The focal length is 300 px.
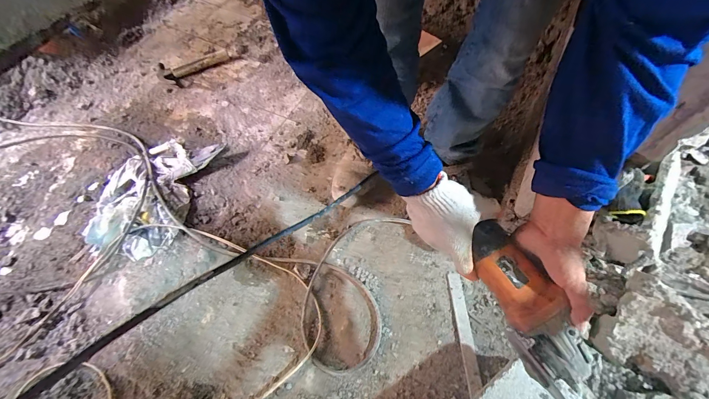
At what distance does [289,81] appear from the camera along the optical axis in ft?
3.43

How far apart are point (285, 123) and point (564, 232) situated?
817mm

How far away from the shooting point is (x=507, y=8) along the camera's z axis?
1.404 feet

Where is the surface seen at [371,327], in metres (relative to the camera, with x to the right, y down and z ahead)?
(0.036, 0.271, 0.636)

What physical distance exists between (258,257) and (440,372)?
0.46 m

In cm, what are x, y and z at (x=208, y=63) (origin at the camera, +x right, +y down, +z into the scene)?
(-52.6, -49.0, 108.5)

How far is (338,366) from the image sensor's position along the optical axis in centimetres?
59.7

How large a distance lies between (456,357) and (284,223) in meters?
0.50

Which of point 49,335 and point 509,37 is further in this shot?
point 49,335

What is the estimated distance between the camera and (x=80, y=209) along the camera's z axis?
0.80m

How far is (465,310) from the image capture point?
0.64 metres

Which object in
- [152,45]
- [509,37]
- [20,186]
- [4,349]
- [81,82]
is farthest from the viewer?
[152,45]

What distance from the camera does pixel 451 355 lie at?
0.60m

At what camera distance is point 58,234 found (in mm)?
760

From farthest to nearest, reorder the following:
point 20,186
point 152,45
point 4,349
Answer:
point 152,45
point 20,186
point 4,349

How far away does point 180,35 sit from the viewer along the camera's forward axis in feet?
3.82

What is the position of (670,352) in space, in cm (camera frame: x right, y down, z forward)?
(55.4, 26.8, 52.8)

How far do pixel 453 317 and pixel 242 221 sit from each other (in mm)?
555

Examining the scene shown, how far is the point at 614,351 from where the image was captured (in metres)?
0.56

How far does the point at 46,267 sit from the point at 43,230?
0.11 meters

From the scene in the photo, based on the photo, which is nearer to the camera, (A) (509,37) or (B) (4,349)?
(A) (509,37)

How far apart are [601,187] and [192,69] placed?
1216 mm
